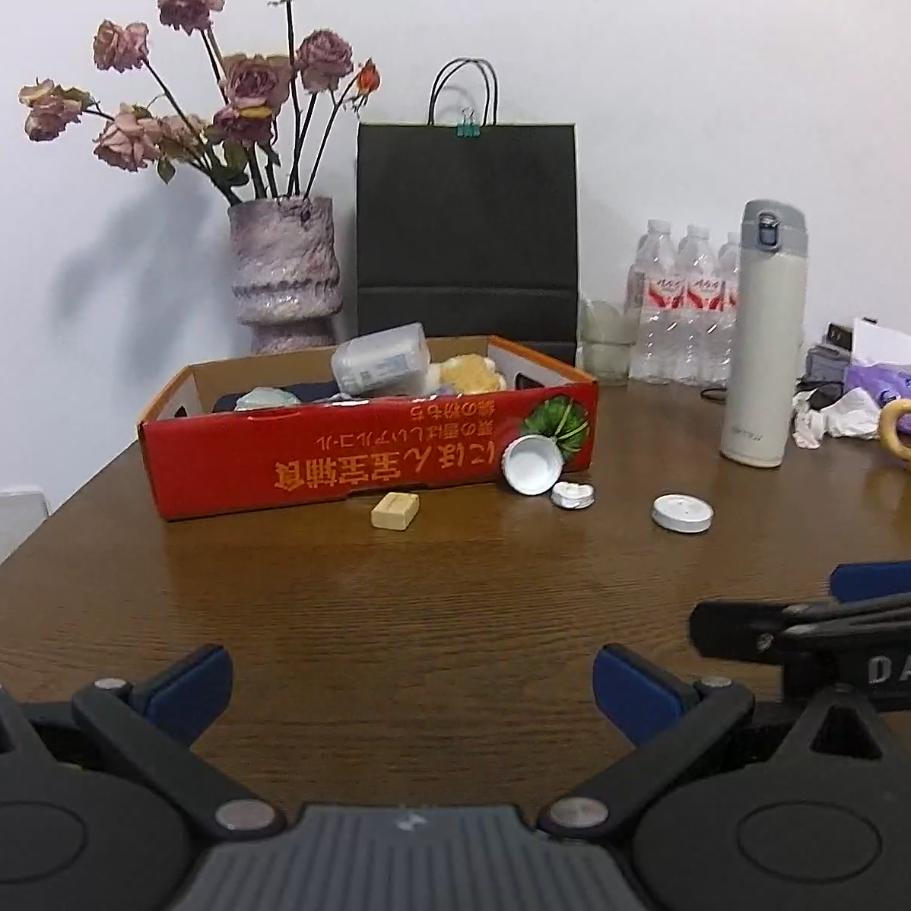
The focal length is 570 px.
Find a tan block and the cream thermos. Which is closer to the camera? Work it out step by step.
Tan block: at (395, 510), depth ≈ 35.0 cm
Cream thermos: at (766, 335), depth ≈ 38.6 cm
Compare the depths: 35.0 < 38.6
Closer: tan block
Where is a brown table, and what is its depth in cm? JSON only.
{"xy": [423, 594], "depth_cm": 28.8}
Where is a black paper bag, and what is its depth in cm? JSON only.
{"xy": [467, 236], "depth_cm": 57.9}
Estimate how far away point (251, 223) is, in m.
0.553
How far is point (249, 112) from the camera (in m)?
0.430
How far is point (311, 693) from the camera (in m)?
0.224
